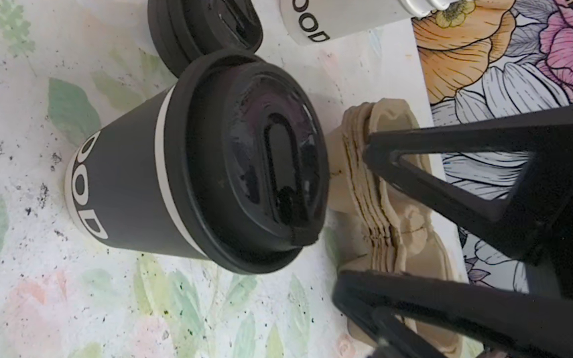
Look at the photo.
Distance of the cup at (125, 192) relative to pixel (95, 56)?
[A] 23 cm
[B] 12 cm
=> [B]
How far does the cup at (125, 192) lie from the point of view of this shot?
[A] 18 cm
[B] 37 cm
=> [A]
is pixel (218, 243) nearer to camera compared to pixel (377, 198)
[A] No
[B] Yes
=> [B]
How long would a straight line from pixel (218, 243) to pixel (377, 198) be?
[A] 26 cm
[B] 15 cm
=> [A]
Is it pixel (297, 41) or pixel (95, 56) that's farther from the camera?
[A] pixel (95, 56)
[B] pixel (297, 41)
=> [B]
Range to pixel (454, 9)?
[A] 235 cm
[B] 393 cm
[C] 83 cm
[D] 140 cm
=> [C]
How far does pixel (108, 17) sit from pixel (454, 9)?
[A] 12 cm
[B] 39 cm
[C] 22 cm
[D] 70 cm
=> [D]
